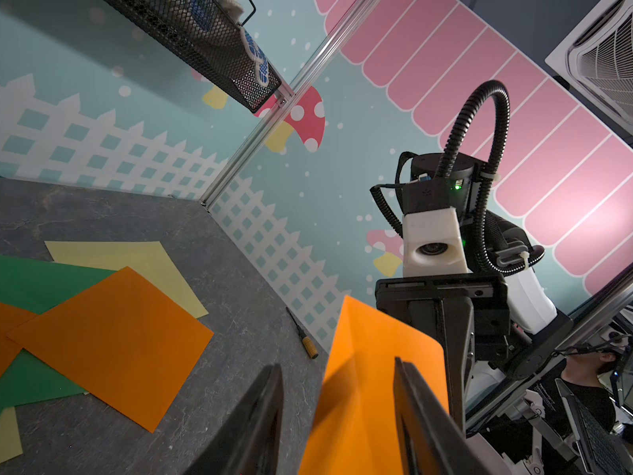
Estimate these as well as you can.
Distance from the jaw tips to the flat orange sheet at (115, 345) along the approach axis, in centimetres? ~19.6 cm.
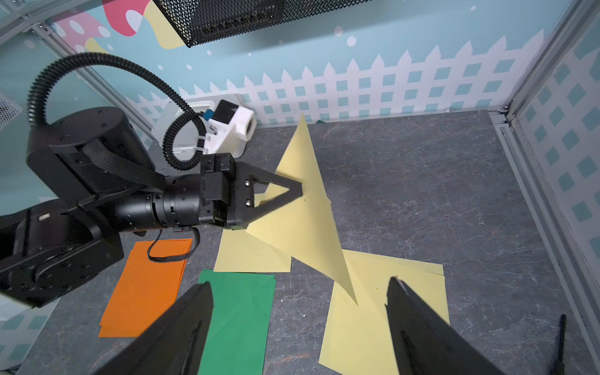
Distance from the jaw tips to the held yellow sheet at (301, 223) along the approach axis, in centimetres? ~13.6 cm.
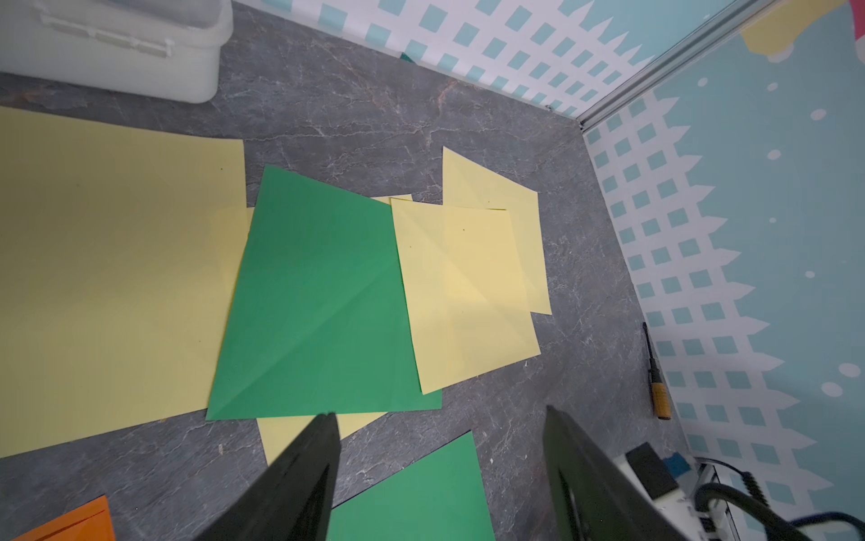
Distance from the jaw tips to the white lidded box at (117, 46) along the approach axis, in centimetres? ~14.9 cm.
